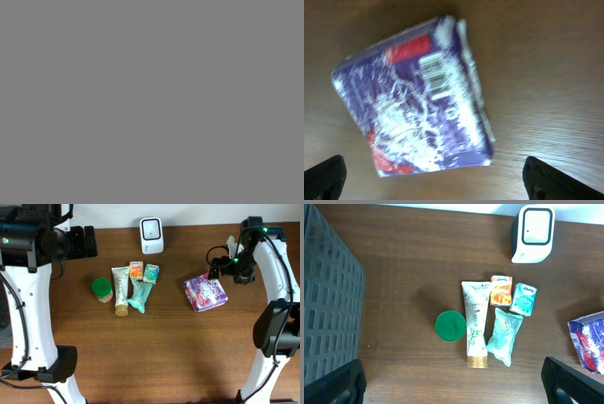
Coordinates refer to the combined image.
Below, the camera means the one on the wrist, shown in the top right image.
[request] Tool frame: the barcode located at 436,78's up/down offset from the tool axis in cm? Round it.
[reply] up 3 cm
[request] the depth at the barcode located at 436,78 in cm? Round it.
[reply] 13 cm
